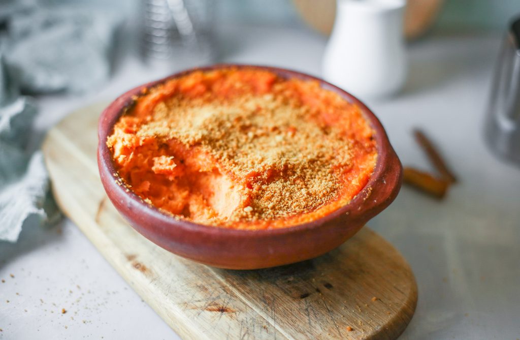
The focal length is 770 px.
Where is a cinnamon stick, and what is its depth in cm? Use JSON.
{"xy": [434, 156], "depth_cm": 60.1}
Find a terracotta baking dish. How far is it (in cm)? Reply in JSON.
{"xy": [262, 239], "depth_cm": 40.9}
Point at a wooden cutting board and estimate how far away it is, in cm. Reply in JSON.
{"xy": [233, 296], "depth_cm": 45.0}
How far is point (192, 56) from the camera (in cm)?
73.1
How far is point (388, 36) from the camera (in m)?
0.634
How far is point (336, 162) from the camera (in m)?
0.465
